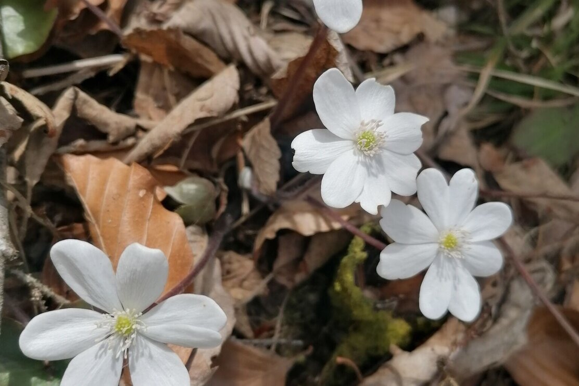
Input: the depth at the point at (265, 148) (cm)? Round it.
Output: 14cm, roughly.
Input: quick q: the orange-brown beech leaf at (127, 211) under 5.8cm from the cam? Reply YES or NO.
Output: NO
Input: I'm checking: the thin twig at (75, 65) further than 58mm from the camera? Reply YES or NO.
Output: YES
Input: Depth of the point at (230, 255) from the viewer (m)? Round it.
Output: Its depth is about 0.14m.
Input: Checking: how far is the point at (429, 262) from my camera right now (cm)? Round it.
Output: Maybe 13cm.
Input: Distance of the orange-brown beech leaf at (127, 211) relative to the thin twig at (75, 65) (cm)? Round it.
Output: They're about 3cm apart.
